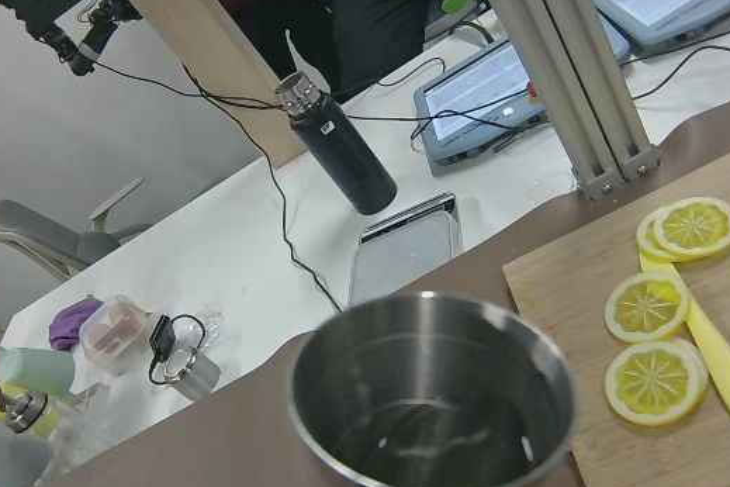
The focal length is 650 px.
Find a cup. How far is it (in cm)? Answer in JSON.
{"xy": [432, 401], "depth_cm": 23.7}
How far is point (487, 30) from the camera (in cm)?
116.4
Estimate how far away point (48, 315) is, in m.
1.368
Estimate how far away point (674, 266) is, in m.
0.473
